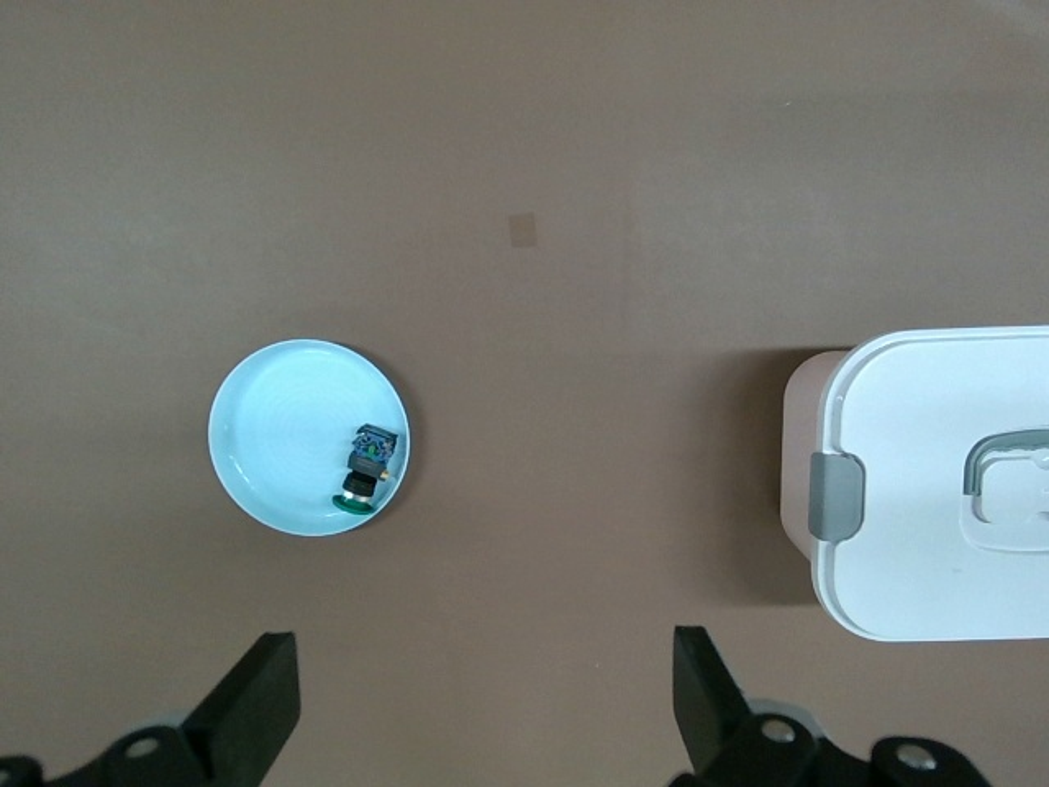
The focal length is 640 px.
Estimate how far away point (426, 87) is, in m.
0.559
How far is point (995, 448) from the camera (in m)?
0.449
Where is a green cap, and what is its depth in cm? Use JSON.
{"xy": [353, 505], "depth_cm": 58.5}
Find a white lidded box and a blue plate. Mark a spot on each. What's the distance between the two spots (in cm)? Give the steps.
White lidded box: pixel (935, 491), depth: about 45.4 cm
Blue plate: pixel (271, 441), depth: about 59.9 cm
Offset across the image: about 53.8 cm
Depth offset = 59.9 - 45.4 = 14.5 cm
Distance = sqrt(offset across the image^2 + depth offset^2) = sqrt(53.8^2 + 14.5^2) = 55.7 cm
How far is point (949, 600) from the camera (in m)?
0.466
